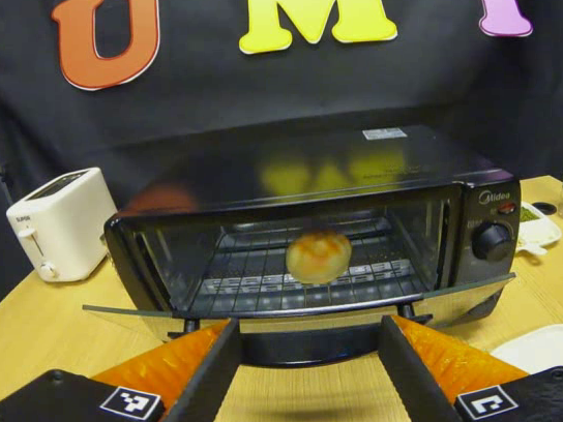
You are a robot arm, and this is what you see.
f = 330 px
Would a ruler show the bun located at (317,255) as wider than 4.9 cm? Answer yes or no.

yes

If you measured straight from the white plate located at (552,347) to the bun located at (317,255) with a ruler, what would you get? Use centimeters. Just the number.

26.4

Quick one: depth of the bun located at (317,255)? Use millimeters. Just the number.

307

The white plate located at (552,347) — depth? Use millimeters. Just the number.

218

